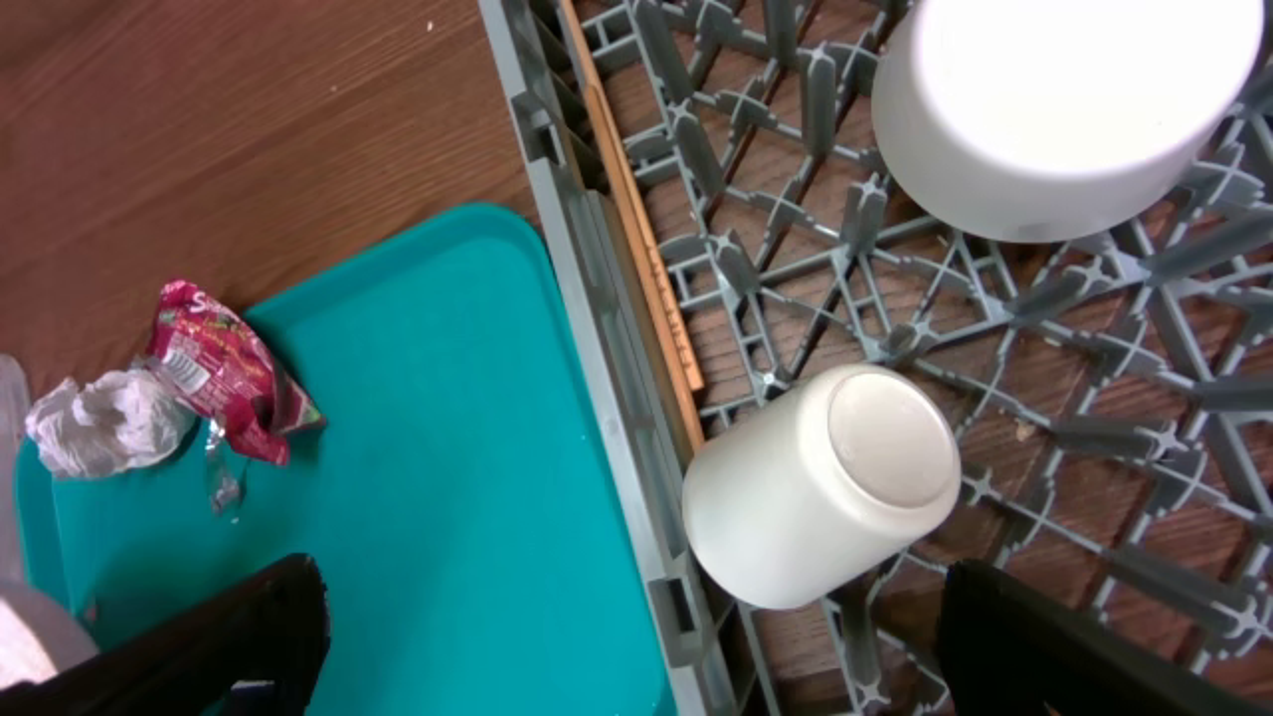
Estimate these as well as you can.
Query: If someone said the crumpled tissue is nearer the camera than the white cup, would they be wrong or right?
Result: Wrong
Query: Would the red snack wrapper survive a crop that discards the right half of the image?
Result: Yes
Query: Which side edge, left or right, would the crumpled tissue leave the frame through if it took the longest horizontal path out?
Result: Right
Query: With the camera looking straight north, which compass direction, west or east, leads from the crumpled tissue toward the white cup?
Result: East
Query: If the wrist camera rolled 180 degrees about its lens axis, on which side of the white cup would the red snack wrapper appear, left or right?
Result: Right
